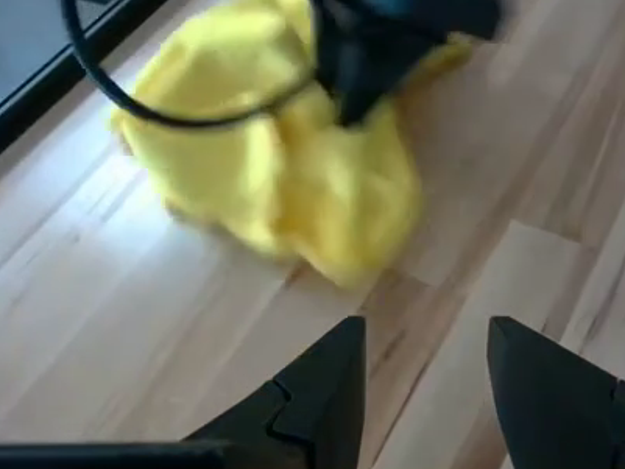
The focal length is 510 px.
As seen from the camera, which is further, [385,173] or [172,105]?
[172,105]

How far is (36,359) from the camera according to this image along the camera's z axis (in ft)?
0.945

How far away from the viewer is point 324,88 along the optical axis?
0.898 feet

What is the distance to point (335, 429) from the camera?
6.9 centimetres

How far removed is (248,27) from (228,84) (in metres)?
0.033

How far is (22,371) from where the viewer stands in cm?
28.6

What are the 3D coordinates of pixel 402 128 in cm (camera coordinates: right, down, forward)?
(5.4, -6.2, 29.4)

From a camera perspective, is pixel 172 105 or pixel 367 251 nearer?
pixel 367 251

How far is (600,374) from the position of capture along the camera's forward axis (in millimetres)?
70

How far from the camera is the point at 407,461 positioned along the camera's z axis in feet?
0.635

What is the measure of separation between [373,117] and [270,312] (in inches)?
4.58

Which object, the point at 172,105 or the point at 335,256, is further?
the point at 172,105

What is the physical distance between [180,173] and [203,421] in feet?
0.430

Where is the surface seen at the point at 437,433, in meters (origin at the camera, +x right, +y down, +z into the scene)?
(0.050, 0.081, 0.196)

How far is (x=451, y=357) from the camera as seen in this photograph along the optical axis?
0.210 metres

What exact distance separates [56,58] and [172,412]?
0.328 m

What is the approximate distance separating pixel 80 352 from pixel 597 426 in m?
0.274

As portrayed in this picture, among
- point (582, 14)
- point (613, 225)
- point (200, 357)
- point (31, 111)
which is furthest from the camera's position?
point (31, 111)

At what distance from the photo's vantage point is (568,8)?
307 millimetres

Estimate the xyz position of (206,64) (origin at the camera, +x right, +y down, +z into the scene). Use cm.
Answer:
(-5.8, -9.6, 30.1)

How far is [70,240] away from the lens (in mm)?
332

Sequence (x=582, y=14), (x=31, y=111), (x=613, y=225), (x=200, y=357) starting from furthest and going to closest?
1. (x=31, y=111)
2. (x=582, y=14)
3. (x=200, y=357)
4. (x=613, y=225)

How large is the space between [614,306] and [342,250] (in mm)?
125
